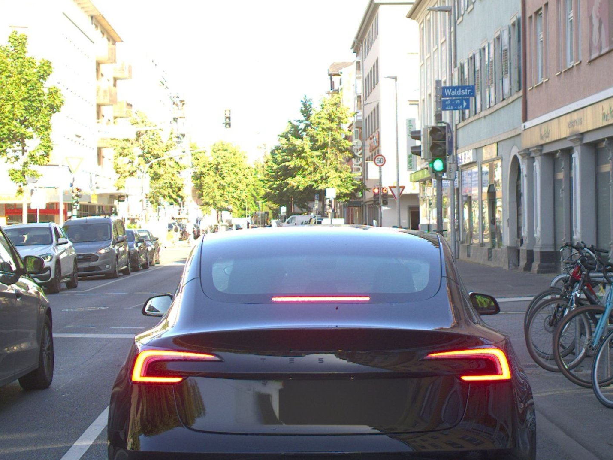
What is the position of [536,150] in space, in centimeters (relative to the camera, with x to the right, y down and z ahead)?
(609, -208, 3887)

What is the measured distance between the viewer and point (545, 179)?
38936mm

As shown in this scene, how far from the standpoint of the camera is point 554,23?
37.9m

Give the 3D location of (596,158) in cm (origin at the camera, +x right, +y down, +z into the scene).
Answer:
(636, -157, 3223)

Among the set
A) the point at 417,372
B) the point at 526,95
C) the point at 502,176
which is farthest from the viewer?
the point at 502,176

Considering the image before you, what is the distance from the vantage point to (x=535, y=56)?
131 ft

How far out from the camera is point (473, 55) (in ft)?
176

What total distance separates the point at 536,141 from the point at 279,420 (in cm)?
3455

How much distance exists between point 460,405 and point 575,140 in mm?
29508

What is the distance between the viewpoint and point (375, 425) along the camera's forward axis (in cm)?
567

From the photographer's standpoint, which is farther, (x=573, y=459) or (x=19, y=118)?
(x=19, y=118)

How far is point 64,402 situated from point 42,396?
0.52m

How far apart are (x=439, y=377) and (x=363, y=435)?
37 centimetres

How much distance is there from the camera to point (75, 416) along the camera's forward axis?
11.3 metres

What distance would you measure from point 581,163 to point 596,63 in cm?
361

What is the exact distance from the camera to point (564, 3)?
3569cm

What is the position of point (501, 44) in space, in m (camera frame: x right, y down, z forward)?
(6.12, -5.78, 46.20)

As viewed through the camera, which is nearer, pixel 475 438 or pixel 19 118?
pixel 475 438

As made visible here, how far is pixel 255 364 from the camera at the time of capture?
5.68 m

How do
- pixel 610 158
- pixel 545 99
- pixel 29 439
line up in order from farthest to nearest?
1. pixel 545 99
2. pixel 610 158
3. pixel 29 439

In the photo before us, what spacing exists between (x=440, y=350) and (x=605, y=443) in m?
4.40

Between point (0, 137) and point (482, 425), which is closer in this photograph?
point (482, 425)

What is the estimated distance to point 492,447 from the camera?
226 inches
